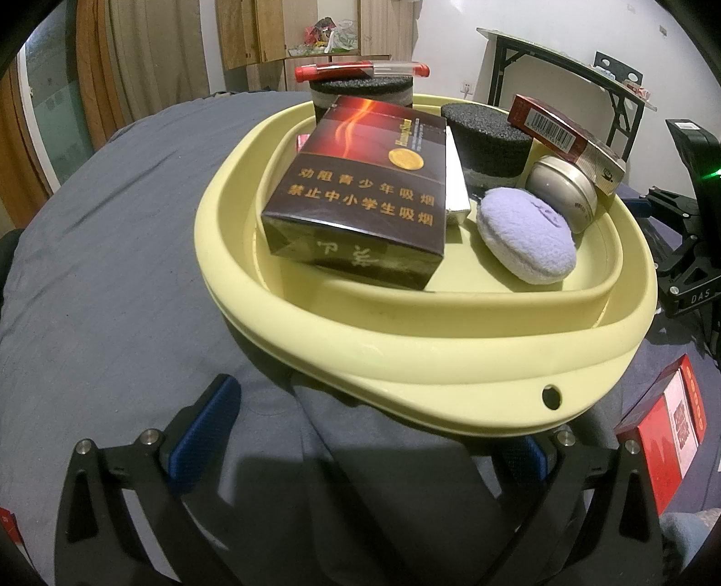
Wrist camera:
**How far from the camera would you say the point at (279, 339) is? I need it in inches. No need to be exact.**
3 inches, roughly.

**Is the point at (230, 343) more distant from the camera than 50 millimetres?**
yes

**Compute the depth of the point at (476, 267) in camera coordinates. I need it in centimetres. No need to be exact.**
Around 13 centimetres.

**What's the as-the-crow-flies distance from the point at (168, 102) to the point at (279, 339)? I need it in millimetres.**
I'd say 2004 millimetres.

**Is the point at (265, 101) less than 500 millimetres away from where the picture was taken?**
yes

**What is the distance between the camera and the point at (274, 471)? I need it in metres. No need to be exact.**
About 0.08 metres from the camera.

